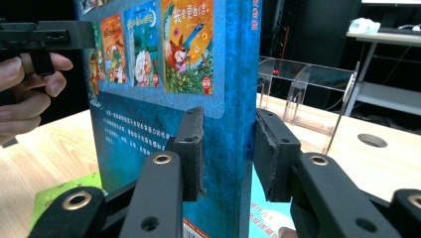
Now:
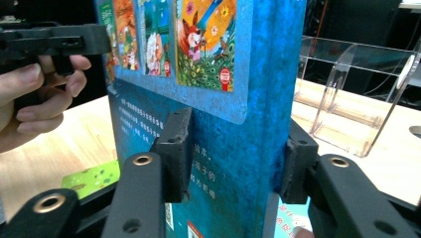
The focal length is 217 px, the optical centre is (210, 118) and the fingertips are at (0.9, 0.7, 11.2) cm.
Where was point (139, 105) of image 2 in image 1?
[126, 114]
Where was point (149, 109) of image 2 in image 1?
[137, 117]
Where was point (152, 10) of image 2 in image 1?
[141, 32]
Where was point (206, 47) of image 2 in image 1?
[190, 61]
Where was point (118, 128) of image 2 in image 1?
[101, 139]
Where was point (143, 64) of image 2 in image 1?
[131, 78]
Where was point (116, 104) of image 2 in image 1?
[100, 116]
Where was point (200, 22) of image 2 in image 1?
[185, 42]
